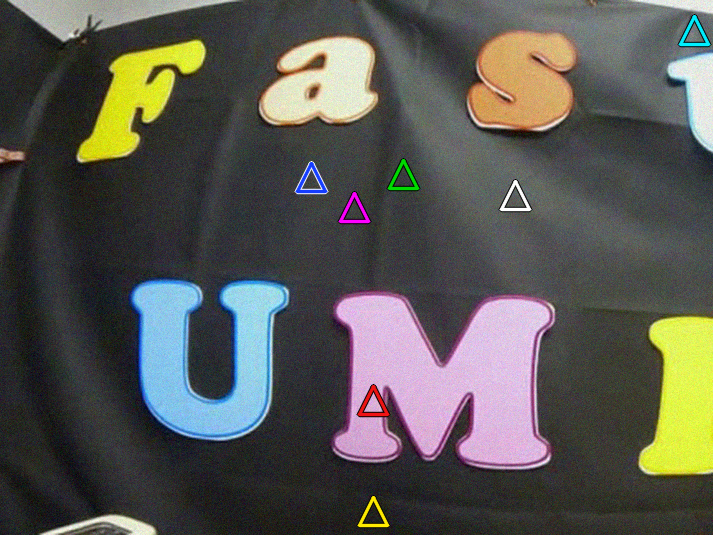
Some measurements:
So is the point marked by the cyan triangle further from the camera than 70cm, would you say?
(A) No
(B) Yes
(B) Yes
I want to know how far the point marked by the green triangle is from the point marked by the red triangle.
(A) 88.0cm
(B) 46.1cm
(B) 46.1cm
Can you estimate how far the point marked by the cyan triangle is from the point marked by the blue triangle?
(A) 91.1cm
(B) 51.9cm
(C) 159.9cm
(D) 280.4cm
(A) 91.1cm
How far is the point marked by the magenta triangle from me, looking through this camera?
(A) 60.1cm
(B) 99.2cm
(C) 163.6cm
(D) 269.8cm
(B) 99.2cm
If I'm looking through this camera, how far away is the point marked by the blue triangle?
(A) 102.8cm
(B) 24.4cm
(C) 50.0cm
(A) 102.8cm
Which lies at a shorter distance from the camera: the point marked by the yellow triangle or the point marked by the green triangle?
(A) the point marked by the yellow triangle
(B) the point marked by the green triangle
(A) the point marked by the yellow triangle
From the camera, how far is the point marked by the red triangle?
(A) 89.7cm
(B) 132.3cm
(A) 89.7cm
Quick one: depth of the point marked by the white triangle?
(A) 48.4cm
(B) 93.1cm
(B) 93.1cm
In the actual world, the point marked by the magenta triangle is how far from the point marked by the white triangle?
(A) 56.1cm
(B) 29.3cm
(B) 29.3cm
